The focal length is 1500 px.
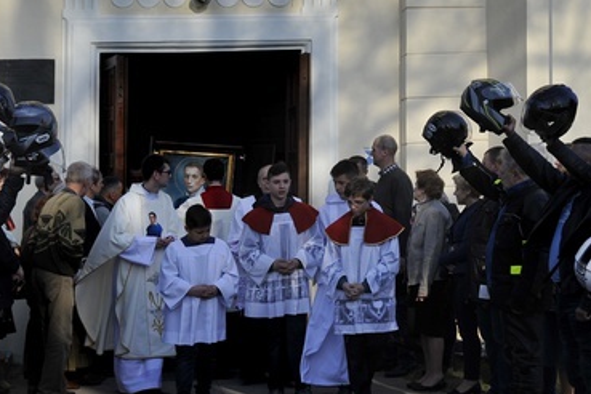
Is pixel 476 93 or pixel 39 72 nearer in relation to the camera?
pixel 476 93

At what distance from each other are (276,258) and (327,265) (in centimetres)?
74

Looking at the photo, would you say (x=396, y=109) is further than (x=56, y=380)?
Yes

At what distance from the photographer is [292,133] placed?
53.0 ft

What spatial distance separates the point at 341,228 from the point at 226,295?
1.15 meters

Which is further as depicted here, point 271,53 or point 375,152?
point 271,53

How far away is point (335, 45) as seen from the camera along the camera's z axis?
15800 millimetres

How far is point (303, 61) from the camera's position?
15.8 meters

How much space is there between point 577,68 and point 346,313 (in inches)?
200

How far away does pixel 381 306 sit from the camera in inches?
447

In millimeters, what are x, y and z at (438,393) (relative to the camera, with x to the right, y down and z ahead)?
(1222, 1683, 12857)

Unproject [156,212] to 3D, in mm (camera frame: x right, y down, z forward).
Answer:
(-1220, 133, 13096)

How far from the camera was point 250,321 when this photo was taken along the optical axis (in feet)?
43.6

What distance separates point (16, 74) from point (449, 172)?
4.58 metres

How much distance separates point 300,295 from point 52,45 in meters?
4.98

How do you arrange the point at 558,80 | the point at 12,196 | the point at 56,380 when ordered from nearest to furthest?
the point at 12,196
the point at 56,380
the point at 558,80

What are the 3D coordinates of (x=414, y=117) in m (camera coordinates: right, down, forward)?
(1.23, -0.82, 15.59)

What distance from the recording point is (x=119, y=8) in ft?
51.3

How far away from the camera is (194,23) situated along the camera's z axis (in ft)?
51.3

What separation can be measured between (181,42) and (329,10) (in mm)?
1580

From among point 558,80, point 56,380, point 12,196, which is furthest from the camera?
point 558,80

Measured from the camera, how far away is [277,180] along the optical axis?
40.7ft

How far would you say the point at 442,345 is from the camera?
13.1 metres
